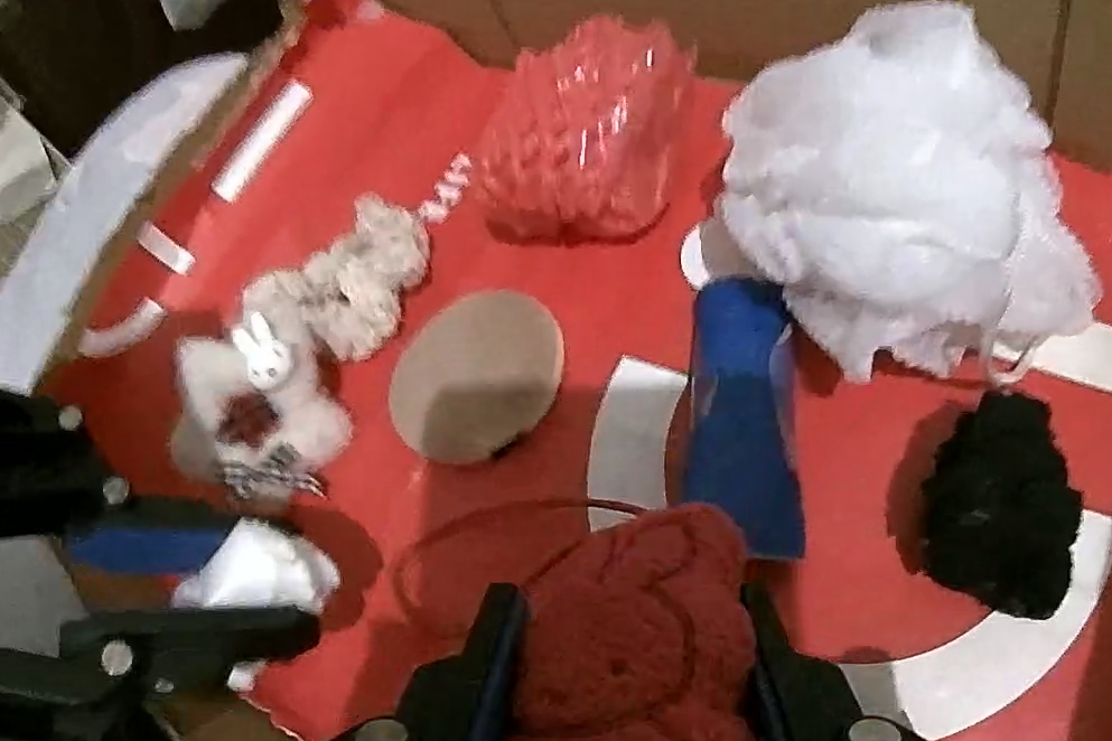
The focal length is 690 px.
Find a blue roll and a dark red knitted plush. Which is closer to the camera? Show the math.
Blue roll: at (739, 410), depth ~ 15.5 cm
Dark red knitted plush: at (627, 701), depth ~ 8.6 cm
Comparison: 8.6 < 15.5
Closer to the camera: dark red knitted plush
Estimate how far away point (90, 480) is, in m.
0.126
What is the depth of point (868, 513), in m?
0.153
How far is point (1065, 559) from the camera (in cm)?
11.2
